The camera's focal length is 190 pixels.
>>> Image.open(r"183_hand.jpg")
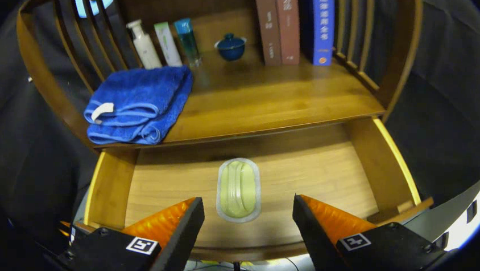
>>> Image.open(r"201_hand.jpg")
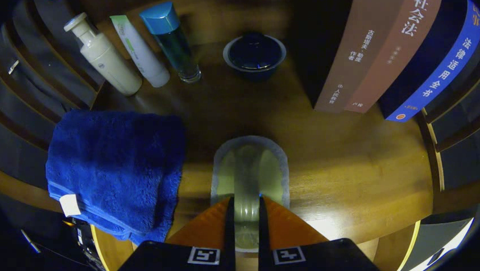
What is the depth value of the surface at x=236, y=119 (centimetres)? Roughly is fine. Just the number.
23
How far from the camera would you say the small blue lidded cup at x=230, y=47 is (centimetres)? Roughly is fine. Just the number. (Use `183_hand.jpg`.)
37
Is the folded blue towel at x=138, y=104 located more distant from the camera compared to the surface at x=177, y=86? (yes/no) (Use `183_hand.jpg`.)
no
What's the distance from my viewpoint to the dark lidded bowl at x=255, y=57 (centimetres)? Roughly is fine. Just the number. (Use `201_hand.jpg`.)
20
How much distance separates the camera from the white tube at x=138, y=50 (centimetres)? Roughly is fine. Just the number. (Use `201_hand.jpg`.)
18
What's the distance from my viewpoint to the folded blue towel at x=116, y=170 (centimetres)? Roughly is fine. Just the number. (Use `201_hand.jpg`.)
15
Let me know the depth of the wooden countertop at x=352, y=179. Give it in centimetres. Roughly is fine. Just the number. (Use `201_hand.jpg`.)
18
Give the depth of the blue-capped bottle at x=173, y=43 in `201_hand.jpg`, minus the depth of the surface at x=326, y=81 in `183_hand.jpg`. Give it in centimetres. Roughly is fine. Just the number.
-14
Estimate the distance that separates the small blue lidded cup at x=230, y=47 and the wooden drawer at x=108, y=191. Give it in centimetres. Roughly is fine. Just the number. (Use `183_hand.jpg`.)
43
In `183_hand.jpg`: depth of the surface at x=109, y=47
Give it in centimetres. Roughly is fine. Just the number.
32
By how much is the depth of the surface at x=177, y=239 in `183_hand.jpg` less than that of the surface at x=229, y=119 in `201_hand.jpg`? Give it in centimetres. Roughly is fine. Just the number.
14
